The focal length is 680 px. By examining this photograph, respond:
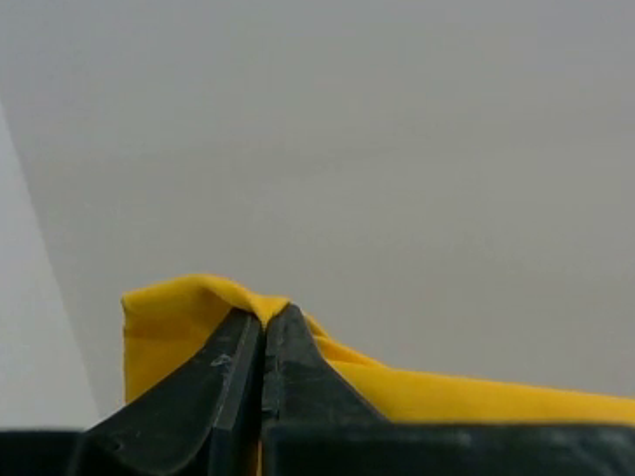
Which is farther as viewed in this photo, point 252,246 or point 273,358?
point 252,246

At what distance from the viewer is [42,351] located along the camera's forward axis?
699 millimetres

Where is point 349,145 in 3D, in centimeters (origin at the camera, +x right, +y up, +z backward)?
(3.2, 9.7, -69.6)

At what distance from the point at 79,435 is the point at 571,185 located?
2.421 feet

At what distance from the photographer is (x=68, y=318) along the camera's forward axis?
2.547 feet

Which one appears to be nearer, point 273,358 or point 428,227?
point 273,358

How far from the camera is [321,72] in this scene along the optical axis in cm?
66.6

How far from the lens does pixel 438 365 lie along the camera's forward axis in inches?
31.90

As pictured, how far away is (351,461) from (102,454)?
0.015 metres

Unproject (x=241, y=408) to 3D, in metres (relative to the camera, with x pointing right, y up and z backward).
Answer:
(-0.010, -0.022, -0.089)

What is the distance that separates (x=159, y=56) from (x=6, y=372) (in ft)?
1.094

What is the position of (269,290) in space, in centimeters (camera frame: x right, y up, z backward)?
(-5.4, -5.6, -76.7)

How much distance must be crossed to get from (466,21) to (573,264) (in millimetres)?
292

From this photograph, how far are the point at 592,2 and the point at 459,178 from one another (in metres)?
0.205

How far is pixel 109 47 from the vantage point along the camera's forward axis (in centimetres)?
65.6

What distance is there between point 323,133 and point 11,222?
12.77 inches

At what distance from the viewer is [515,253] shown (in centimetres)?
74.8

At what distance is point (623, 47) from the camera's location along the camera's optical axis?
658 mm

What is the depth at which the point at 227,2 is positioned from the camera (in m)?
0.638

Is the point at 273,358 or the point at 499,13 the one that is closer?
the point at 273,358

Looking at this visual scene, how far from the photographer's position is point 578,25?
64.9cm
